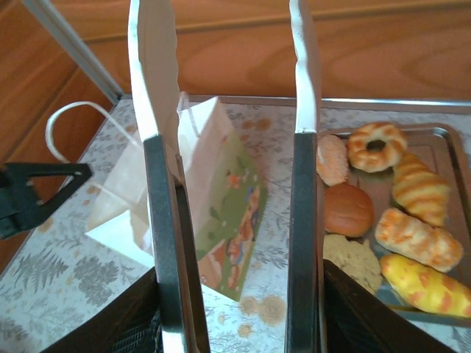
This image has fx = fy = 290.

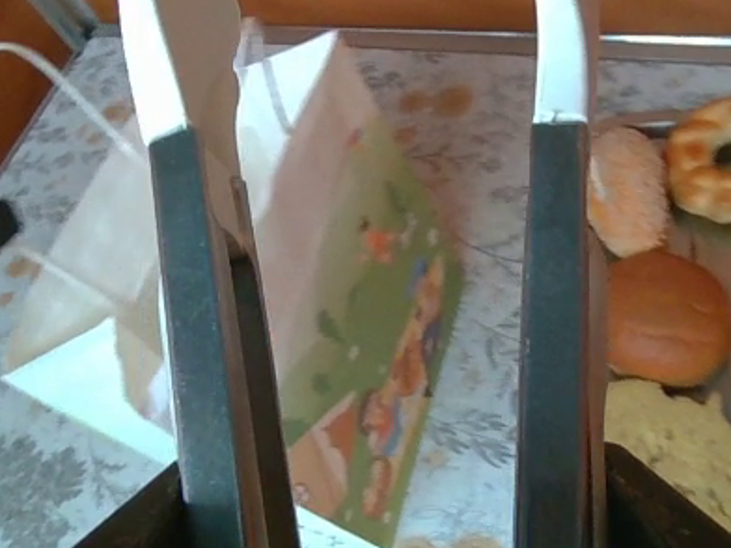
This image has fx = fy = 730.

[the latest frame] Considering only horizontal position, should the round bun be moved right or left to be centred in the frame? left
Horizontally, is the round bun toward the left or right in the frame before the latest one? right
